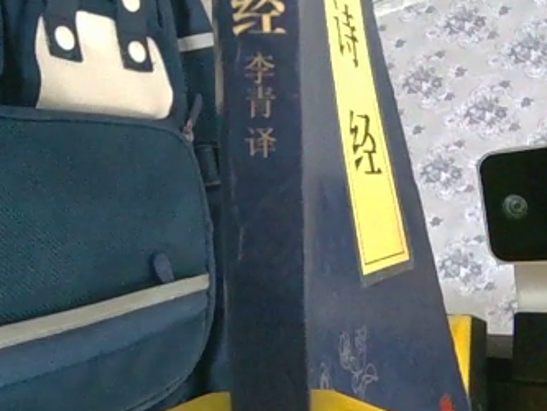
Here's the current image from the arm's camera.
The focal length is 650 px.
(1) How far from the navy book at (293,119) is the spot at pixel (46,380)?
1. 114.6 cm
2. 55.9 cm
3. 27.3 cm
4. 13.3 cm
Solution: 3
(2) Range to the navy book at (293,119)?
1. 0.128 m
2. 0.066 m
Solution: 2
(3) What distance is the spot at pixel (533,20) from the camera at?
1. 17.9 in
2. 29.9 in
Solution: 2
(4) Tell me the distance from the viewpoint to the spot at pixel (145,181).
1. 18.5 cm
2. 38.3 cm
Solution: 2
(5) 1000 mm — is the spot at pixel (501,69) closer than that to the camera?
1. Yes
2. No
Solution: 1
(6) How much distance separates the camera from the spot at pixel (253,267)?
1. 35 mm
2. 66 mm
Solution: 2
